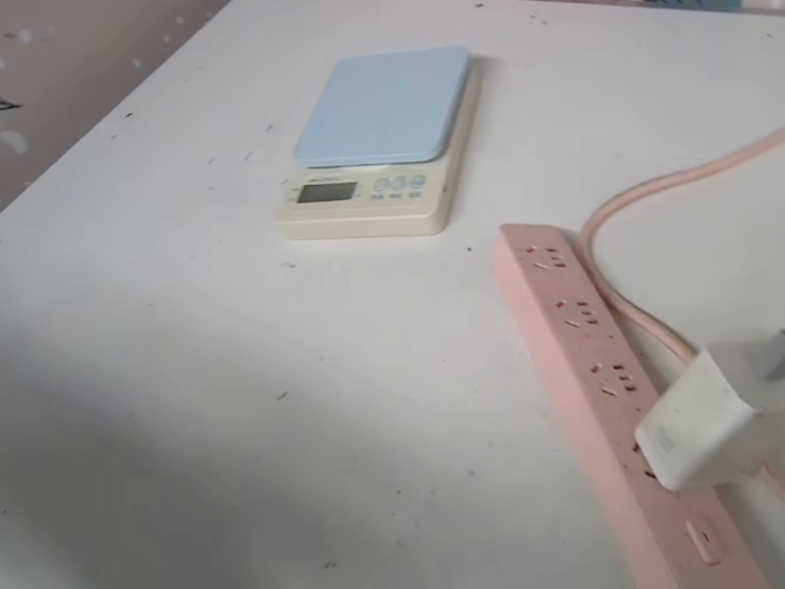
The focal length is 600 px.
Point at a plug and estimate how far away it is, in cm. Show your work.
Location: (717, 422)
Edges: (659, 482), (766, 376)
Size in the image = √((766 − 659)² + (482 − 376)²) = 151 px
Physical size ≈ 6.0 cm
Distance from the camera = focal length × physical size / size in the image = 600 × 6.0 / 151 = 23.8 cm
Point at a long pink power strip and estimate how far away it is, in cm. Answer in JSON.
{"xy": [693, 567], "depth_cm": 23.6}
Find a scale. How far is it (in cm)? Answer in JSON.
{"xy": [380, 146], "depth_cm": 44.8}
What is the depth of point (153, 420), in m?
0.395
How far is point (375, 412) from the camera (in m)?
0.356
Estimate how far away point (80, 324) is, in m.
0.467
